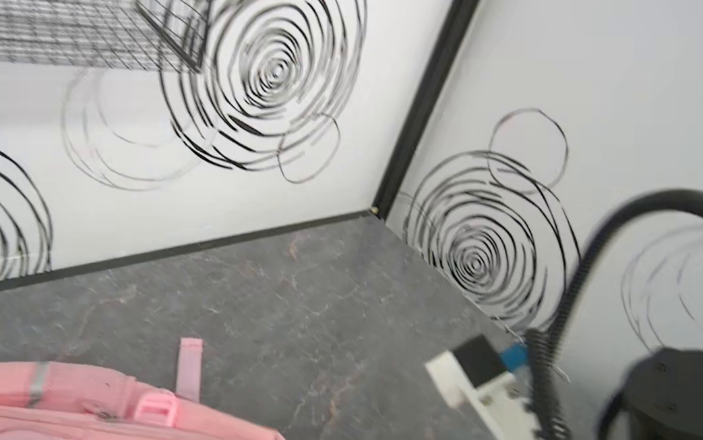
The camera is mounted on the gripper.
Prompt: Where along the depth axis is pixel 453,323, counting from the camera?
[1] 41.8 centimeters
[2] 71.6 centimeters
[3] 14.3 centimeters
[4] 24.5 centimeters
Response: [2] 71.6 centimeters

Prompt: What's the z-distance of pixel 50,198 from the camera?
[1] 51.0 centimeters
[2] 72.9 centimeters
Response: [1] 51.0 centimeters

Prompt: At what distance from the camera does pixel 637,295 appear?
[1] 67.7 centimeters
[2] 40.6 centimeters
[3] 24.4 centimeters
Response: [1] 67.7 centimeters

Prompt: Give me the range from the camera to pixel 595,71.
[1] 6.5 centimeters
[2] 31.4 centimeters
[3] 68.7 centimeters
[4] 14.3 centimeters
Response: [3] 68.7 centimeters

Prompt: Check if pixel 135,69 is closer to camera than pixel 659,406.
[1] No
[2] Yes
Response: [1] No

Prompt: From the camera, how far is pixel 588,58?
[1] 34.9 centimeters
[2] 69.2 centimeters
Response: [2] 69.2 centimeters

